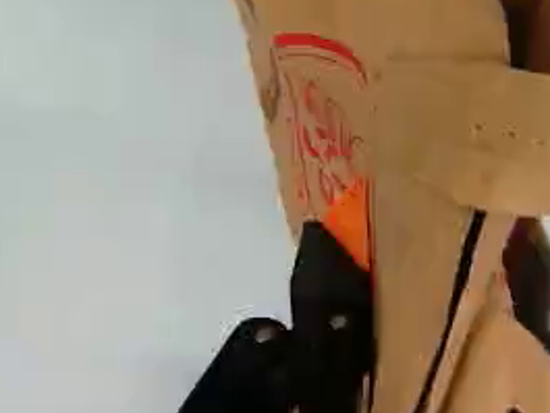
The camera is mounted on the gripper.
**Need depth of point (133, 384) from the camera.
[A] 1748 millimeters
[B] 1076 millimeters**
B

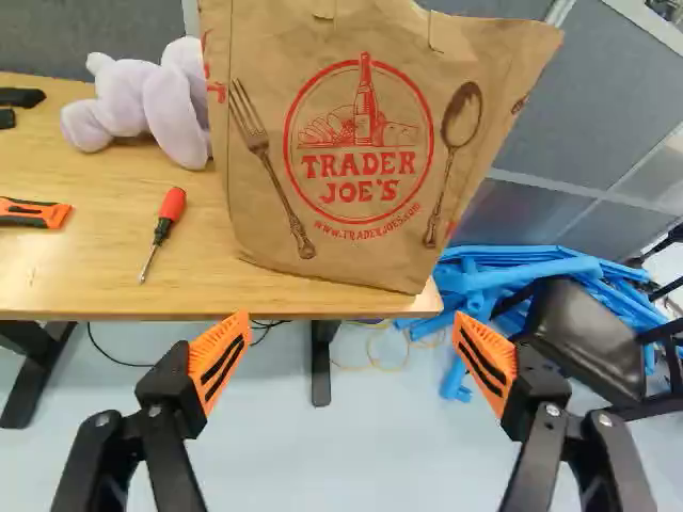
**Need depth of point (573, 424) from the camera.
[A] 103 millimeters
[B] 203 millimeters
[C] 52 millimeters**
A

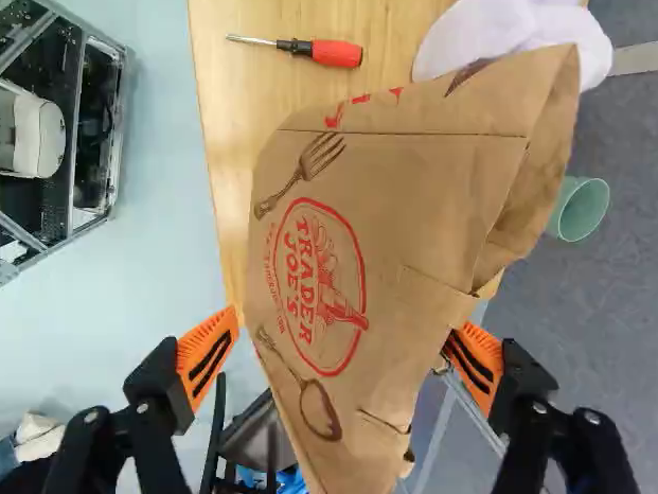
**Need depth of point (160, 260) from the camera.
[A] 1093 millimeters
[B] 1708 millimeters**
A

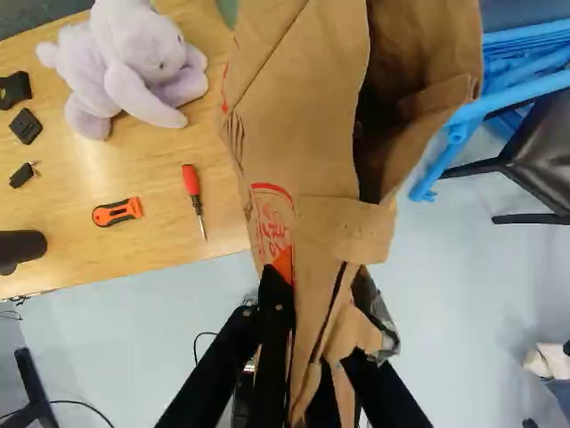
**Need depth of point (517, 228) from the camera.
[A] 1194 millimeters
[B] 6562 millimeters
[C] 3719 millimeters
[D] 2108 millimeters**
A

